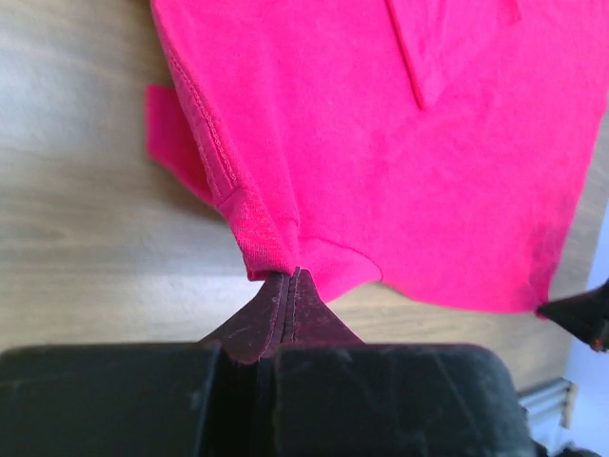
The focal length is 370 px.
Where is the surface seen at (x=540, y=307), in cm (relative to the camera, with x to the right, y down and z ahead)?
(34.5, 10.8, 54.4)

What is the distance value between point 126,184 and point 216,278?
0.256 ft

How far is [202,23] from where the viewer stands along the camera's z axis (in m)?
0.201

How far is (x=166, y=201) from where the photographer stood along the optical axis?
0.209m

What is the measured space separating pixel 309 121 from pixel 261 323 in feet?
0.626

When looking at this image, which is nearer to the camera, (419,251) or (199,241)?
(199,241)

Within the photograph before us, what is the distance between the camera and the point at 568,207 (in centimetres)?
55.1

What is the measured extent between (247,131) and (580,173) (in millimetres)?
561

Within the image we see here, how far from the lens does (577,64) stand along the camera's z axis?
472 mm

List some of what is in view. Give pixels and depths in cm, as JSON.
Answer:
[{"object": "cloth", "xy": [381, 133], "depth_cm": 29.2}]

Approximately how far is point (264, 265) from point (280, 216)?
94mm

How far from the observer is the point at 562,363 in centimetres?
68.8

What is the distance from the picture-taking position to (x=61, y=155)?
17.5cm

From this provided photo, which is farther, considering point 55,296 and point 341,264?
point 341,264

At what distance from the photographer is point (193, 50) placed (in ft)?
0.651

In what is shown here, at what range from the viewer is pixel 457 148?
0.356m

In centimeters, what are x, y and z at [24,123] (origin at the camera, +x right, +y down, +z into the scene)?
(-12.7, -5.0, 16.5)

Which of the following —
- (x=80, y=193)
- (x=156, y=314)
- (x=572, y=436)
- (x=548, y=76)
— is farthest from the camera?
(x=572, y=436)
